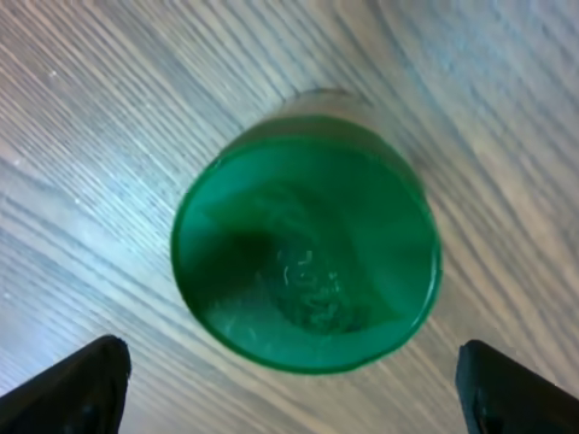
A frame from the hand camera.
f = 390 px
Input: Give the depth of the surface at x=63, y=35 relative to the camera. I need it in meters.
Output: Close to 0.165 m.
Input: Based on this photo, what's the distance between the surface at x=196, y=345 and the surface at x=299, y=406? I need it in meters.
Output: I get 0.070 m.
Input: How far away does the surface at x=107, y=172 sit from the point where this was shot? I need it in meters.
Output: The surface at x=107, y=172 sits about 0.187 m away.
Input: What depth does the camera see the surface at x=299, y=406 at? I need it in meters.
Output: Roughly 0.227 m.
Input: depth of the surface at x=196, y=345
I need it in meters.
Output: Approximately 0.221 m.
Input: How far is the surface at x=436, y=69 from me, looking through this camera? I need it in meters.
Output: Roughly 0.148 m.
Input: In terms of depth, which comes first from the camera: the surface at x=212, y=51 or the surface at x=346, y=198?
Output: I'd say the surface at x=346, y=198.
